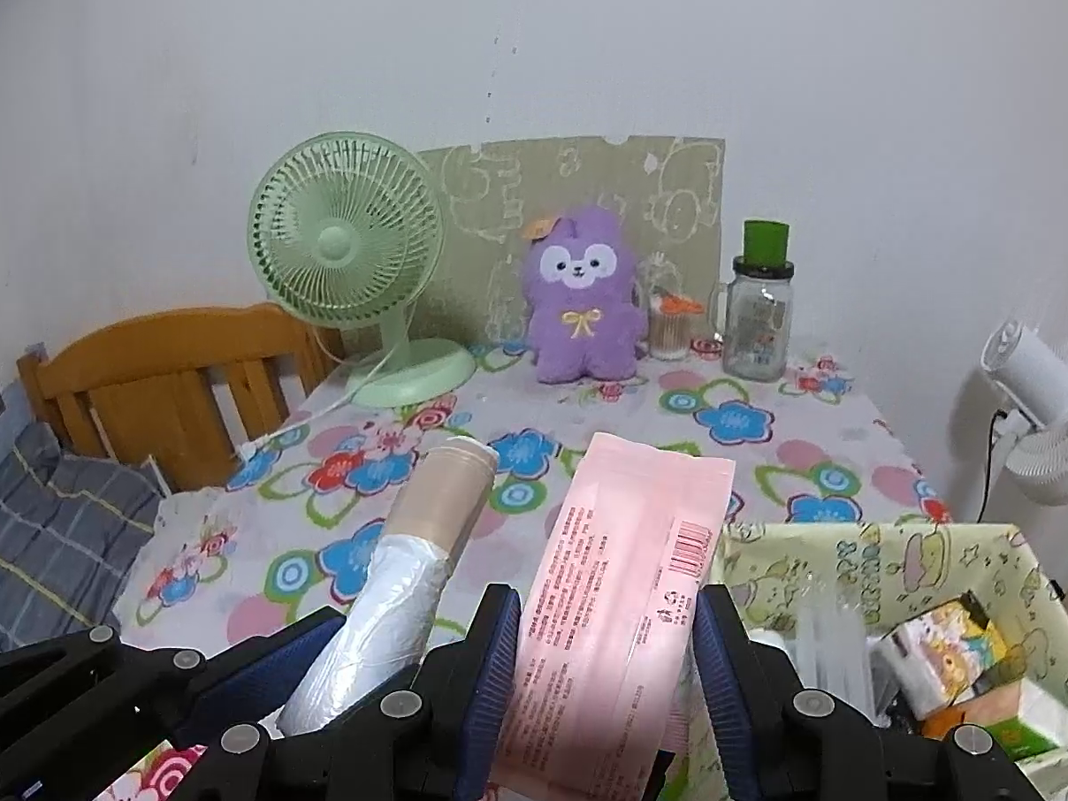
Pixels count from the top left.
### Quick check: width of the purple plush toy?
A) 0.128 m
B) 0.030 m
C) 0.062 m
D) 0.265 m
A

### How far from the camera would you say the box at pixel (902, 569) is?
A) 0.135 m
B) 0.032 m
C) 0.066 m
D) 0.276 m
D

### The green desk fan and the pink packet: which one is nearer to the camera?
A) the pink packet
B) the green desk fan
A

